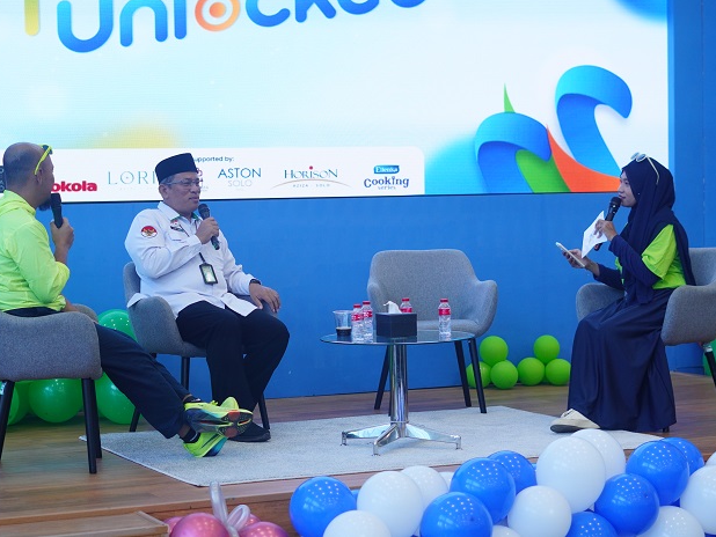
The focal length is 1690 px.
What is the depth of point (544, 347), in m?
9.506
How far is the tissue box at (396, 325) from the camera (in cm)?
715.6
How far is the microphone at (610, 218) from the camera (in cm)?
785.0
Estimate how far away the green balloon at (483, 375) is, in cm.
950.0
